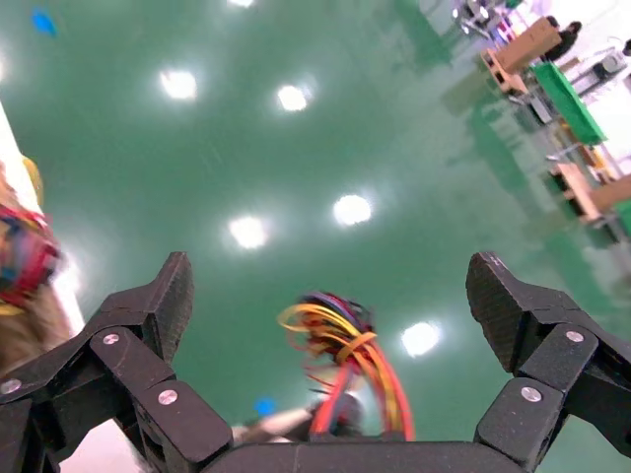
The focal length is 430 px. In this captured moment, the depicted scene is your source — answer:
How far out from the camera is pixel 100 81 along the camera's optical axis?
1.348 m

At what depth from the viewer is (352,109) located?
2218mm

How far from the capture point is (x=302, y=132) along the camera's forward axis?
187.7 cm

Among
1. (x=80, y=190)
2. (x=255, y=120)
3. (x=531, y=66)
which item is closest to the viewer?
(x=80, y=190)

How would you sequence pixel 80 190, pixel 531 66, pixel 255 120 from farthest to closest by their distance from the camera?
pixel 531 66 → pixel 255 120 → pixel 80 190

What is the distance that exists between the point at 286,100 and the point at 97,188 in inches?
39.24

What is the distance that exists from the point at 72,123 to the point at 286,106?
2.996 ft

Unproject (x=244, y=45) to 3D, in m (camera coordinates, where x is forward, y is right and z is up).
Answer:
(1.904, -0.319, 0.849)

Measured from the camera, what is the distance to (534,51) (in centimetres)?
324.5

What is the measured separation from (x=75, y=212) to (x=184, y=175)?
0.375m

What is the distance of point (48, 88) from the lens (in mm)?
1219

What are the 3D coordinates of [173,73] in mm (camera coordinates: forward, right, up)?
(1564, -525, 600)

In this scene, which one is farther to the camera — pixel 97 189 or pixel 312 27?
pixel 312 27

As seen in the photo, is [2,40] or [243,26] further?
[243,26]

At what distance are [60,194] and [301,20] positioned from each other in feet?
5.624

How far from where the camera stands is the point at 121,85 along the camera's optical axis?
1397mm

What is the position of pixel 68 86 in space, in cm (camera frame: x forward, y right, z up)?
(126.6, -74.5, 45.4)

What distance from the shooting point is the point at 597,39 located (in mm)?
3638

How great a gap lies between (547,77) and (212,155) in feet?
9.121

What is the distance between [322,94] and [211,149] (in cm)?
82.4

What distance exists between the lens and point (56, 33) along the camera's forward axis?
1.323m

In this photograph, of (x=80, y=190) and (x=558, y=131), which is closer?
(x=80, y=190)

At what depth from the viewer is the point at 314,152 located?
6.102ft
